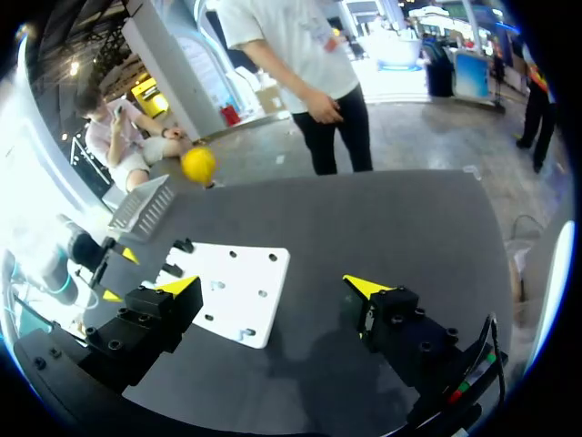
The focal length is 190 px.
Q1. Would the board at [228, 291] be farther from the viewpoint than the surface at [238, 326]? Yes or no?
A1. Yes

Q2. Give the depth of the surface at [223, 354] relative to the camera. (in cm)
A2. About 22 cm

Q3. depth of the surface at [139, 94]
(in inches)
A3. About 113 in

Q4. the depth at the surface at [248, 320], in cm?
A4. About 24 cm

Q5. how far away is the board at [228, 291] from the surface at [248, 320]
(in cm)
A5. About 7 cm

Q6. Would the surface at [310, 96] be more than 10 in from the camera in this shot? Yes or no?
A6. Yes

